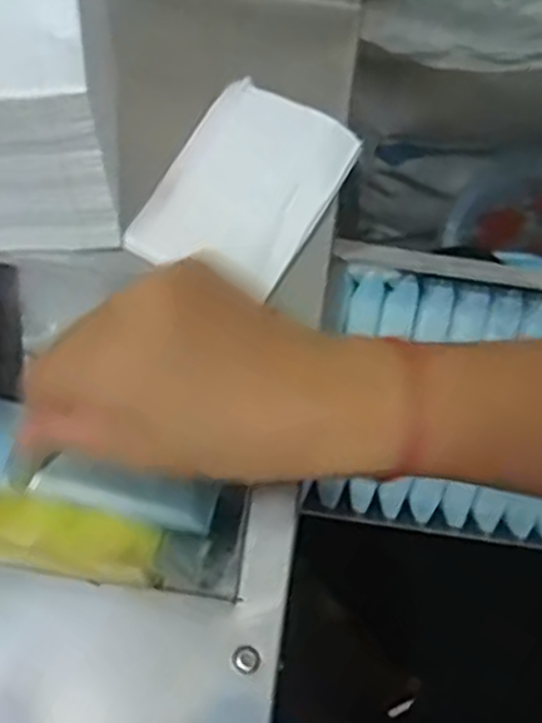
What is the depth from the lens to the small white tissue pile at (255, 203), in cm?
37.5
